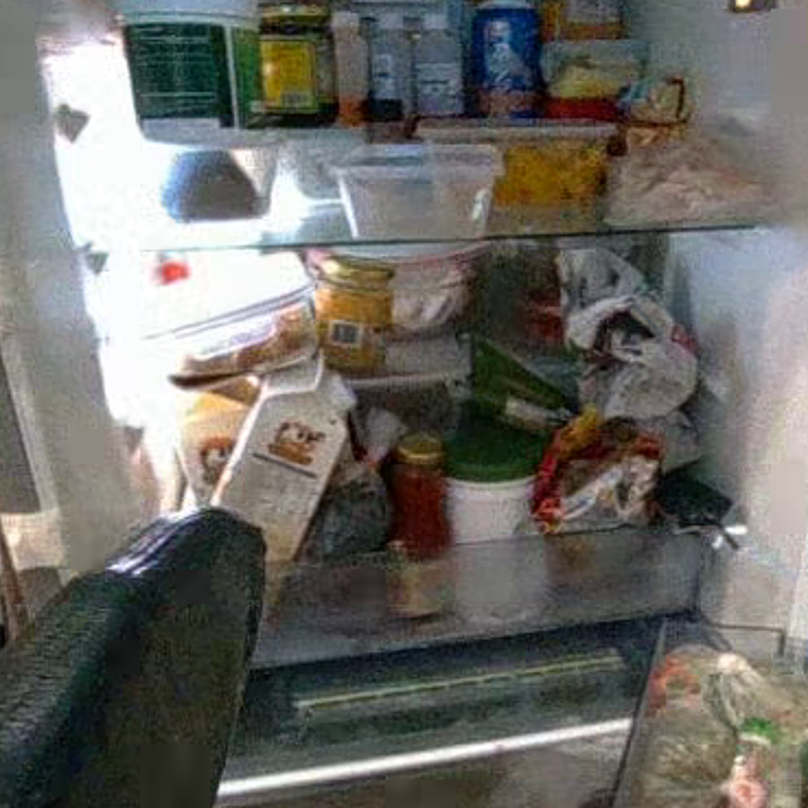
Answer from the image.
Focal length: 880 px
**Question:** Do you think the green lid @ x=487, y=454 is narrow enough for the gripper fingers if they open to 2.3 cm?
**Answer:** No

**Question:** Tell me the move, in the camera's own directions (left/right, up/down, forward/back), that brings the green lid @ x=487, y=454 to where the gold lid @ x=419, y=449 is. (in centimetres)
**Answer:** Left: 5.3 cm, up: 0.3 cm, back: 2.2 cm

